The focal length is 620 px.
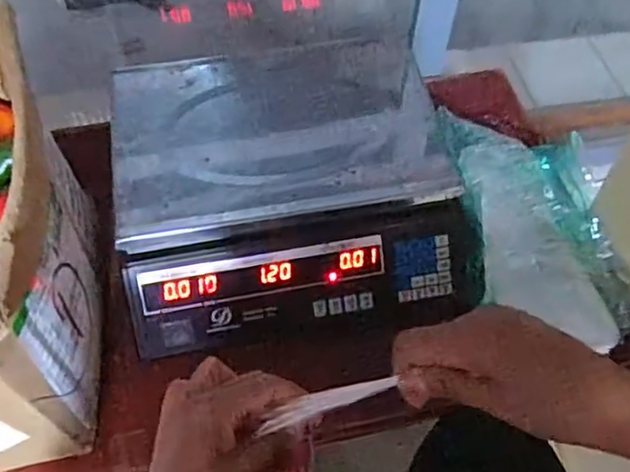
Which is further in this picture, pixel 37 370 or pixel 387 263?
pixel 387 263

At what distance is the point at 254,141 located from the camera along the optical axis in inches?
25.42

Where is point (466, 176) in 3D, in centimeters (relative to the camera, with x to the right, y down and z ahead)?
(15.4, -6.1, 62.8)

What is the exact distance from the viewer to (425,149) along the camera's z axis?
24.86 inches

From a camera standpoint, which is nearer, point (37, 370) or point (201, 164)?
point (37, 370)

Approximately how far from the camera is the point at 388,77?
68.9 cm

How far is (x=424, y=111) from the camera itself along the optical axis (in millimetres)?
655

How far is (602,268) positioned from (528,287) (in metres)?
0.13

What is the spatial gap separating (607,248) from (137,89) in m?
0.54

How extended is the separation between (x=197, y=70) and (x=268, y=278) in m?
0.25

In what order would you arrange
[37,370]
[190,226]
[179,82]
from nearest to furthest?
[37,370], [190,226], [179,82]

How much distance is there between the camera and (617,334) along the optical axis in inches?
24.93

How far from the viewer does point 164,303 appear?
60.2cm

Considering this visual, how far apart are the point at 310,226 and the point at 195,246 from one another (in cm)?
11.3

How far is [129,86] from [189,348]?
0.28 m

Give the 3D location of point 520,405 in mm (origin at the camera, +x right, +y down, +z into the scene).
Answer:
(108, 90, 325)

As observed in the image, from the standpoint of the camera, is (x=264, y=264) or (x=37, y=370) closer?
(x=37, y=370)

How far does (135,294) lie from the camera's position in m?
0.60

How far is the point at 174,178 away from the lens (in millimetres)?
609

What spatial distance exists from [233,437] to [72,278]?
0.22m

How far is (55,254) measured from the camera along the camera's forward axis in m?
0.48

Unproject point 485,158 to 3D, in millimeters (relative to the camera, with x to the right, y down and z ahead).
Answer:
(181, -82, 653)

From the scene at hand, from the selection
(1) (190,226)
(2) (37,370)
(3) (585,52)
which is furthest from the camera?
(3) (585,52)
